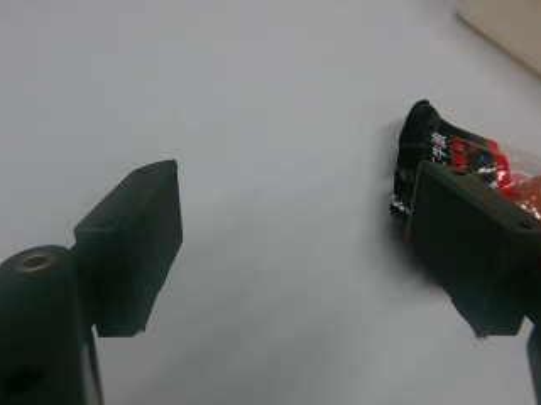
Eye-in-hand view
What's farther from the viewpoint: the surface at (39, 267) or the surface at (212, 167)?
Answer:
The surface at (212, 167).
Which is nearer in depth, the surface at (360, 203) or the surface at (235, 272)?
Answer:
The surface at (235, 272).
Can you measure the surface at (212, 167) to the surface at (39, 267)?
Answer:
14.2 cm.
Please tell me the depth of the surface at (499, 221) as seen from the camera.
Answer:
7.5 cm.
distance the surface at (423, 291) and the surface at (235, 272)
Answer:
9.4 cm.
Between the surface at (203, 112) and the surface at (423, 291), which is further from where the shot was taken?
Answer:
The surface at (203, 112).
